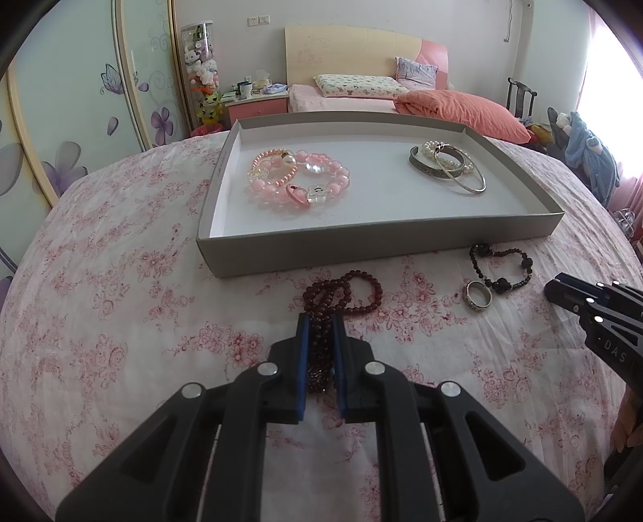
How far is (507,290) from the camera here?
14.1 centimetres

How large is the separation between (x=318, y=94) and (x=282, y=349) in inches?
70.16

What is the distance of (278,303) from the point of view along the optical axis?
0.138 meters

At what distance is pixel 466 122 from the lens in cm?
88.8

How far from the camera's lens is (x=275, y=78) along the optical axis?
160.0 centimetres

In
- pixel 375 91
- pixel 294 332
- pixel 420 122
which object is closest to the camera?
pixel 294 332

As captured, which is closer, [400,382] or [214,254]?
[400,382]

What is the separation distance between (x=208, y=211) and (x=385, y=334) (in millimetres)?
129

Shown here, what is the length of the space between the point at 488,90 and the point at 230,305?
10.488 feet

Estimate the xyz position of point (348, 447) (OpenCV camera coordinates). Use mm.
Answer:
(13, 85, 89)

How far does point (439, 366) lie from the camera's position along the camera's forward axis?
11.3 centimetres

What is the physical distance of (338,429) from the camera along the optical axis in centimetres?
9.5

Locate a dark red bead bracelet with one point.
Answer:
[346,293]

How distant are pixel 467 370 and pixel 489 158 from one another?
0.287 m

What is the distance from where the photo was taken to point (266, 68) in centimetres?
151.6

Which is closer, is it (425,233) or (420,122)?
(425,233)

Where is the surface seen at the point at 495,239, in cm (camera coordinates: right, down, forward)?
(14.0, -1.8, 16.1)

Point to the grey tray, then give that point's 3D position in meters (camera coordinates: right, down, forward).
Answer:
(362,244), at (0.024, -0.010, 0.141)

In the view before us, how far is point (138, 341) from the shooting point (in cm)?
11.6
